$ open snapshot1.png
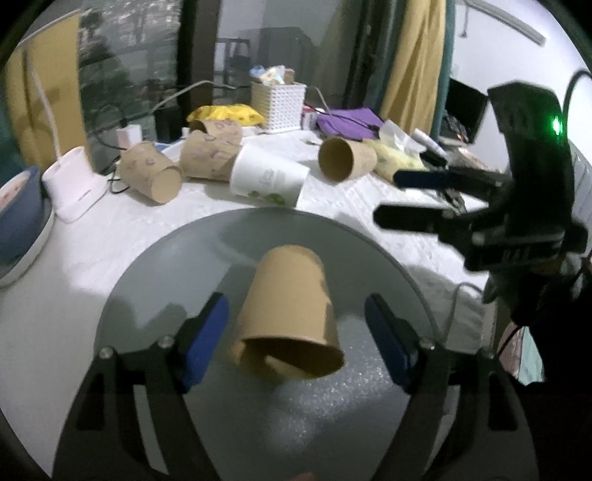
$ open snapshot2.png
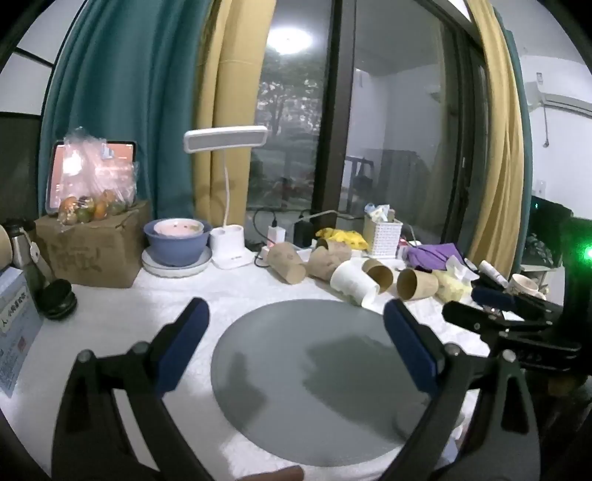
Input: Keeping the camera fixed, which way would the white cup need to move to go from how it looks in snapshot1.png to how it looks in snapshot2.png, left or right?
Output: Right.
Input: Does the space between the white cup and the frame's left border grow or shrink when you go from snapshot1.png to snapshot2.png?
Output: Grow.
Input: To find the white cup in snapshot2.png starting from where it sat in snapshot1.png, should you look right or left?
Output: Right.
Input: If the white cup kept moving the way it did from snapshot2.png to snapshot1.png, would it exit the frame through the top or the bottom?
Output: The top.
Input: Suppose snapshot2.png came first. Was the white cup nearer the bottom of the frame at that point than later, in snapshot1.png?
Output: Yes.
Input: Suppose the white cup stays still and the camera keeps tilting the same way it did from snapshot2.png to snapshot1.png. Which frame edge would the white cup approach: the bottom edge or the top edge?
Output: The top edge.
